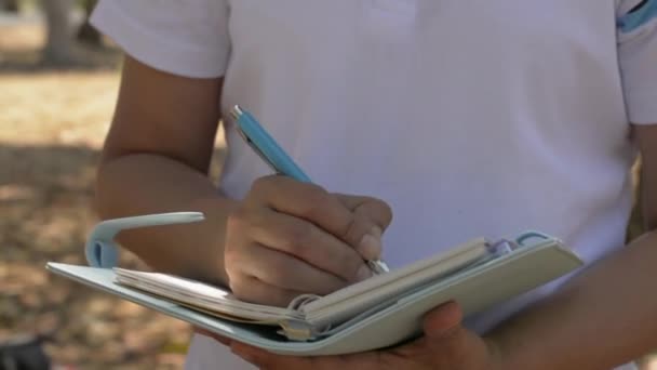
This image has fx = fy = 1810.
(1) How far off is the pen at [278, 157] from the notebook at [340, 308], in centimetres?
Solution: It comes to 12.6 centimetres.
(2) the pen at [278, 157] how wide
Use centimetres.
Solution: Approximately 1.3 centimetres.
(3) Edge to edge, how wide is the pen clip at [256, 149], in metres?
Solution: 0.004 metres
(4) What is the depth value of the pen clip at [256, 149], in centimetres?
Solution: The pen clip at [256, 149] sits about 108.1 centimetres away.
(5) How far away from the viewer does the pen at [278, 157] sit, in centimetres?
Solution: It's 108.4 centimetres away.
